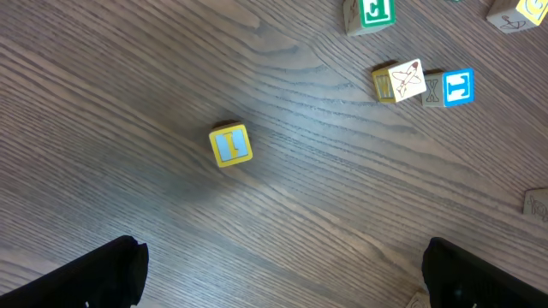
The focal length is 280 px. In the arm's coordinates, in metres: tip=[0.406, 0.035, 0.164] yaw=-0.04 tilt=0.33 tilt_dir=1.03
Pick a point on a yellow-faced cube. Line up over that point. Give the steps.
Yellow-faced cube: at (229, 139)
Where the gripper would land: (245, 160)
Offset right in the image ≈ -0.014 m
Offset up in the image ≈ 0.022 m
Image right, in the arm's axes = (cos(yaw), sin(yaw)) = (cos(-0.04), sin(-0.04)) = (0.999, -0.040)
Image up, in the arm's axes = (-sin(yaw), cos(yaw)) = (0.040, 0.999)
Move = offset right * image right + offset up * image up = -0.014 * (0.999, -0.040) + 0.022 * (0.040, 0.999) = (-0.013, 0.023) m
Target = tip + move = (0.406, 0.035) + (-0.013, 0.023) = (0.393, 0.058) m
Distance to move = sqrt((-0.013)^2 + 0.023^2) = 0.026 m
Lined up already (within 0.02 m)? 0.026 >= 0.02, so no
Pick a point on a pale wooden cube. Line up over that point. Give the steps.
Pale wooden cube: at (370, 14)
Where the gripper would land: (245, 160)
Offset right in the image ≈ 0.099 m
Offset up in the image ≈ 0.125 m
Image right, in the arm's axes = (cos(yaw), sin(yaw)) = (cos(-0.04), sin(-0.04)) = (0.999, -0.040)
Image up, in the arm's axes = (-sin(yaw), cos(yaw)) = (0.040, 0.999)
Move = offset right * image right + offset up * image up = 0.099 * (0.999, -0.040) + 0.125 * (0.040, 0.999) = (0.104, 0.121) m
Target = tip + move = (0.406, 0.035) + (0.104, 0.121) = (0.510, 0.156) m
Distance to move = sqrt(0.104^2 + 0.121^2) = 0.160 m
Lined up already (within 0.02 m)? 0.160 >= 0.02, so no
